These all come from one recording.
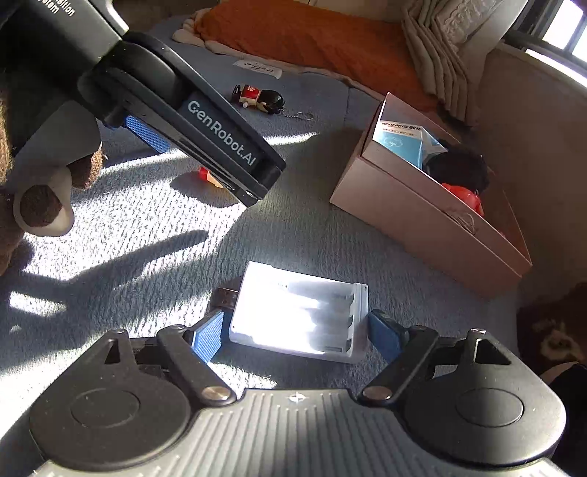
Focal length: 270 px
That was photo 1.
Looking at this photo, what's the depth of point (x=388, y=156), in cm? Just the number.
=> 18.6
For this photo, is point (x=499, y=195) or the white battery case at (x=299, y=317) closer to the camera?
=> white battery case at (x=299, y=317)
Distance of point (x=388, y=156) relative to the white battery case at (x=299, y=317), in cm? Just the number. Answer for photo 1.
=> 13.3
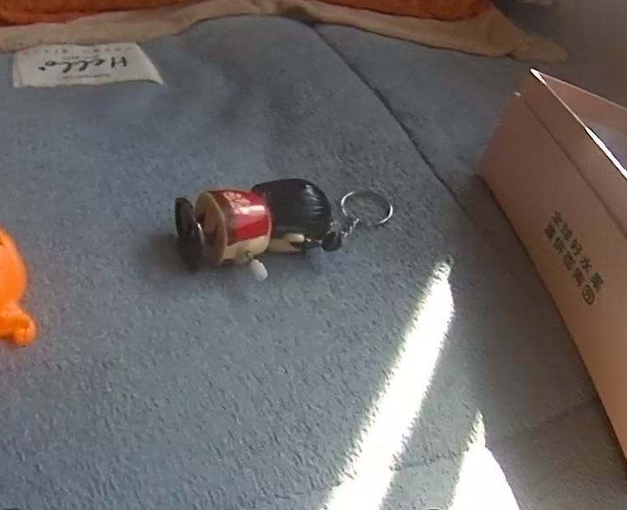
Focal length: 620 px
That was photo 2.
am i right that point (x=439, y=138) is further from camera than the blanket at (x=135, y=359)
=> Yes
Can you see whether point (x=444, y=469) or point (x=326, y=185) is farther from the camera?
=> point (x=326, y=185)
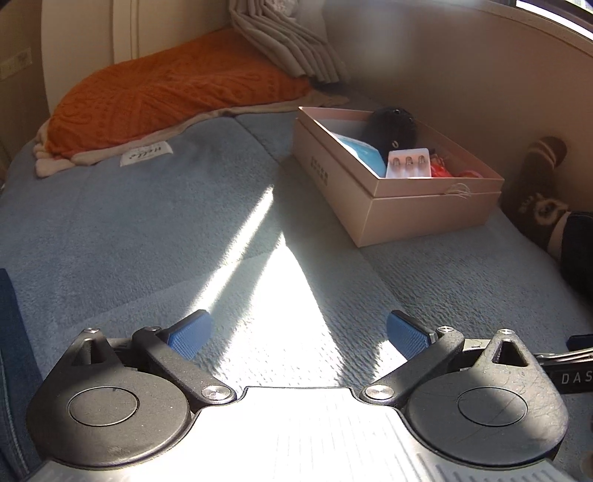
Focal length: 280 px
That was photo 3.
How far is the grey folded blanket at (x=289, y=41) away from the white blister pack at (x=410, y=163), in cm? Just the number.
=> 47.8
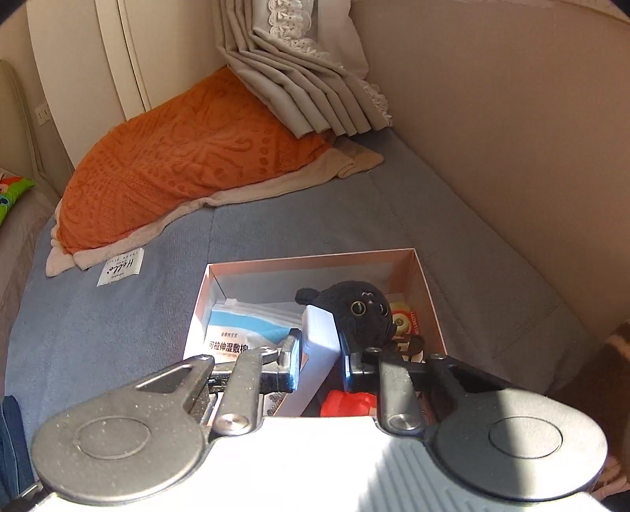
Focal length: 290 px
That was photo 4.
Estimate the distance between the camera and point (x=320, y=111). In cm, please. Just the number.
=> 44.2
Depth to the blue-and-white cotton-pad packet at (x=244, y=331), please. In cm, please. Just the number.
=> 21.4
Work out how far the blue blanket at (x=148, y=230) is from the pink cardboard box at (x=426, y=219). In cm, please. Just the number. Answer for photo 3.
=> 27.3
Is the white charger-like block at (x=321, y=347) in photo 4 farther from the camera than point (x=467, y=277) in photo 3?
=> No
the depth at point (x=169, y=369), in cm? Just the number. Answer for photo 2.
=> 19.1
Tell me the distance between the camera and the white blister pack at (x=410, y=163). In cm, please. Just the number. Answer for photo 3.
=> 26.6
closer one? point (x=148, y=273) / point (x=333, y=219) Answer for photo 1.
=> point (x=148, y=273)
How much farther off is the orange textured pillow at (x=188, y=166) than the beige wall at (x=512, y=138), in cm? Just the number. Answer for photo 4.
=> 19.0
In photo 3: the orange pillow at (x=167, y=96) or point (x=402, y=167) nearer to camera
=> point (x=402, y=167)
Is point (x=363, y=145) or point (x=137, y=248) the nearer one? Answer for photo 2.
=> point (x=137, y=248)
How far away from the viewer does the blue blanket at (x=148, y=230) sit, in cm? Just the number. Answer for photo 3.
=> 24.7
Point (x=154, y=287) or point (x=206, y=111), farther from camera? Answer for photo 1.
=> point (x=154, y=287)
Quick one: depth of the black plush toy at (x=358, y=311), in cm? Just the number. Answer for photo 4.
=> 20.3
